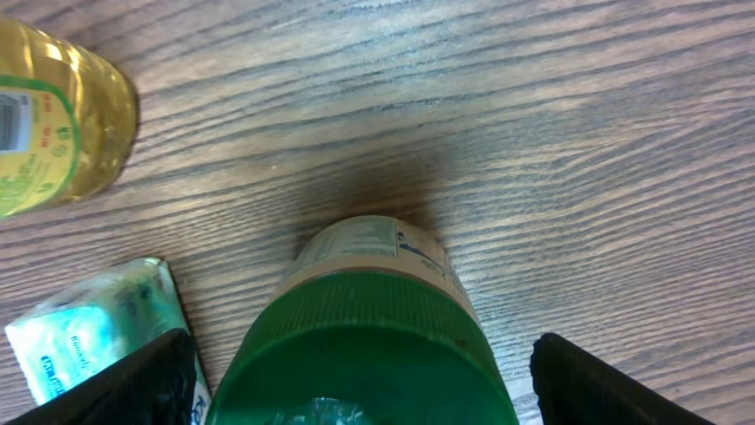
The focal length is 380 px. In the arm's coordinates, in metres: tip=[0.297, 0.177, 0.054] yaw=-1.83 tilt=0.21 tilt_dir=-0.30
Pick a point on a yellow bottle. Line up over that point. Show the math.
Yellow bottle: pixel (66, 95)
Spot straight below the gripper: (373, 351)
Error right in the picture ≈ -0.092 m
Error up in the picture ≈ 0.063 m
Picture right, in the arm's axes = (cos(yaw), sin(yaw)) = (cos(-1.83), sin(-1.83)) = (-0.256, -0.967)
Picture up, in the arm's axes = (-sin(yaw), cos(yaw)) = (0.967, -0.256)
Move = error right · picture right + error up · picture up = -0.092 · (-0.256, -0.967) + 0.063 · (0.967, -0.256) = (0.084, 0.073) m
New position = tip + move = (0.297, 0.177) + (0.084, 0.073) = (0.381, 0.250) m
Length of the move = √(0.084² + 0.073²) = 0.111 m
Lined up already (within 0.02 m)? 0.111 ≥ 0.02, so no
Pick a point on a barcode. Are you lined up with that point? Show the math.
Barcode: pixel (19, 145)
Spot straight below the gripper: (373, 351)
Error right in the picture ≈ -0.095 m
Error up in the picture ≈ 0.049 m
Picture right, in the arm's axes = (cos(yaw), sin(yaw)) = (cos(-1.83), sin(-1.83)) = (-0.256, -0.967)
Picture up, in the arm's axes = (-sin(yaw), cos(yaw)) = (0.967, -0.256)
Move = error right · picture right + error up · picture up = -0.095 · (-0.256, -0.967) + 0.049 · (0.967, -0.256) = (0.072, 0.079) m
New position = tip + move = (0.297, 0.177) + (0.072, 0.079) = (0.369, 0.256) m
Length of the move = √(0.072² + 0.079²) = 0.107 m
Lined up (within 0.02 m)? 0.107 ≥ 0.02, so no
